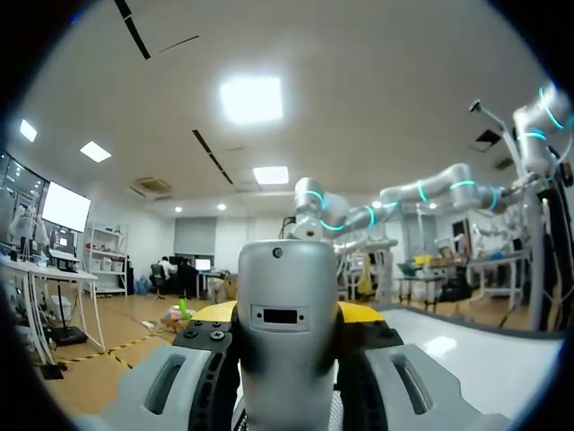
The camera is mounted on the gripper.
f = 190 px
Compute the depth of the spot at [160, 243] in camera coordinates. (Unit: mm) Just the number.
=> 4510
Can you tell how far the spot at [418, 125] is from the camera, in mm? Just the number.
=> 1943
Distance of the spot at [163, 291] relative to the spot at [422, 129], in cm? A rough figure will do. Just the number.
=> 638
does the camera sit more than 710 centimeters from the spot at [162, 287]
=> no
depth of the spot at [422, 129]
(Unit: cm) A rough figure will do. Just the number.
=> 201
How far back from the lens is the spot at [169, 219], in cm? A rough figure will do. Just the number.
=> 492
